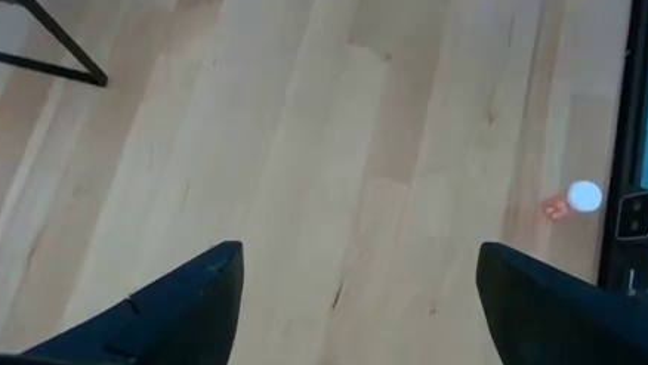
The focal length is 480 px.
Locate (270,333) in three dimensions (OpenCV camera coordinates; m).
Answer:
(-0.049, 0.136, 0.429)

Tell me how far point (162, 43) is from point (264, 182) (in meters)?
0.18

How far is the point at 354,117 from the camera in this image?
483 mm

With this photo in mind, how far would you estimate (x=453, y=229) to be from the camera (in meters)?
0.46

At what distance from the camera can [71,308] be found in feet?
1.40

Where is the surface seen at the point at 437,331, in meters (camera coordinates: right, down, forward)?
(0.103, 0.136, 0.435)

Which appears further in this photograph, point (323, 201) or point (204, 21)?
point (204, 21)

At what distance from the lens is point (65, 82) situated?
0.48 meters

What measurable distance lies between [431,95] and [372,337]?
24.6 cm

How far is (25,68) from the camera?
482 millimetres

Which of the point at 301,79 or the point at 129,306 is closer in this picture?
the point at 129,306

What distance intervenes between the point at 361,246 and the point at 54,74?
1.169 ft

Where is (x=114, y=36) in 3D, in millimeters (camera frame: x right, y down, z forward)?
(-219, -153, 495)

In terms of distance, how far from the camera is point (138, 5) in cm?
50.5

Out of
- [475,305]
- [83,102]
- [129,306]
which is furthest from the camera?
[83,102]

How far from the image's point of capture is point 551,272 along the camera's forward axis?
8.9 cm

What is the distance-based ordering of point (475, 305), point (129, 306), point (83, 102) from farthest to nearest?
point (83, 102), point (475, 305), point (129, 306)

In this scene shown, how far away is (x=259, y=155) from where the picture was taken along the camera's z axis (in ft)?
1.54

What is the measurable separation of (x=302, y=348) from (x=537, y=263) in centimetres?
36.4

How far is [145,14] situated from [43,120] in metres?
0.15

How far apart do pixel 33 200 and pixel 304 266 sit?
268mm

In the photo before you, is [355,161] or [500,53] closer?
[355,161]

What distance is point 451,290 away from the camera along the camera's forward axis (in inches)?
17.52
